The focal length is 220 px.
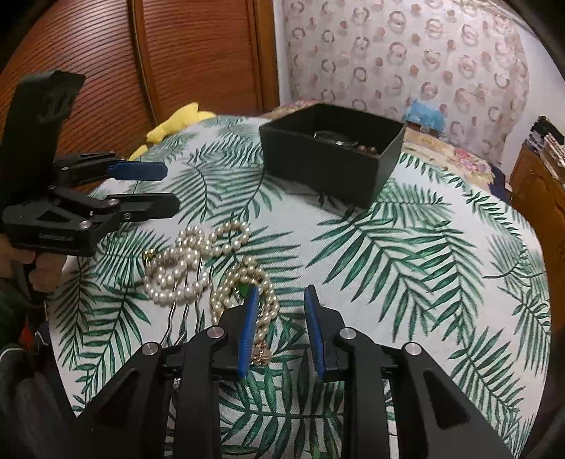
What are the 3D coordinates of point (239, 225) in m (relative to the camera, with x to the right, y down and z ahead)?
(-0.036, -0.011, 0.187)

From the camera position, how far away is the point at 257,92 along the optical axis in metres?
1.154

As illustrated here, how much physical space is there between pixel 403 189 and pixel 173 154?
0.350 m

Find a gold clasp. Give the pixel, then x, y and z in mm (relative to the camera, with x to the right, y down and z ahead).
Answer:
(261, 355), at (-11, 68, 114)

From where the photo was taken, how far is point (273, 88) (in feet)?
6.228

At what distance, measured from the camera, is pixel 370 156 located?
15.2 centimetres

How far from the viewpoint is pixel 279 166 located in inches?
8.92

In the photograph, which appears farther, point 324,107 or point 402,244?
point 324,107

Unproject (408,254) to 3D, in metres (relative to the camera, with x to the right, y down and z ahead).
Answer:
(0.104, 0.013, 0.157)

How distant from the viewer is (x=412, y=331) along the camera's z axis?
117mm

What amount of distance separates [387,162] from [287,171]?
0.338 feet

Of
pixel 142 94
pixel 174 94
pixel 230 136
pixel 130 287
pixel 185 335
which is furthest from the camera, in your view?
pixel 174 94

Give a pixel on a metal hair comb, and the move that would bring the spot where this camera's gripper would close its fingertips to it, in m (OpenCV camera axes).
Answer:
(185, 317), offset (-0.070, 0.020, 0.008)

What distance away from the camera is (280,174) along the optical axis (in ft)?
0.769

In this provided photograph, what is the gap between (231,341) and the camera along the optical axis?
0.250ft

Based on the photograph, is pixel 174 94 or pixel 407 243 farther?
pixel 174 94

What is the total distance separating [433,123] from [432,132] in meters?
0.096

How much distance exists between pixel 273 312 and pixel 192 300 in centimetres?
6.3

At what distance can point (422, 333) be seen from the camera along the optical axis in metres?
0.114

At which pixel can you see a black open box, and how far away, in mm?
[332,155], 175 mm
